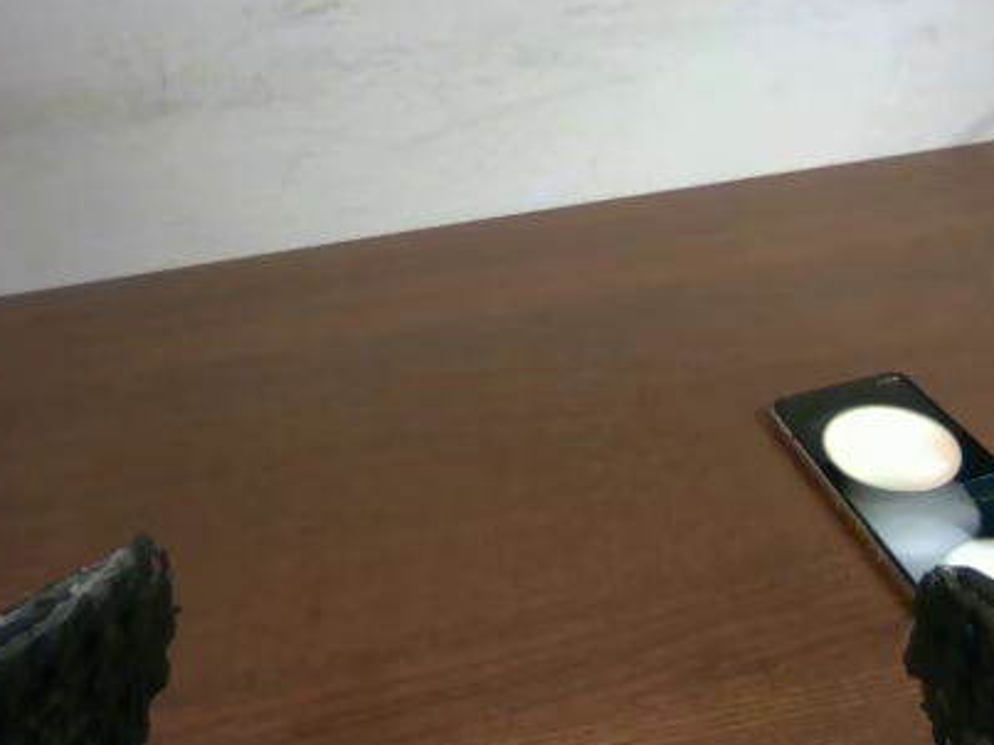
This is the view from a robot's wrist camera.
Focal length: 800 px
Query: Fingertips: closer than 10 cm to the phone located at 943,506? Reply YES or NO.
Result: NO
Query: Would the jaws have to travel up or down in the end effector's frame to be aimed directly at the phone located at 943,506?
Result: down
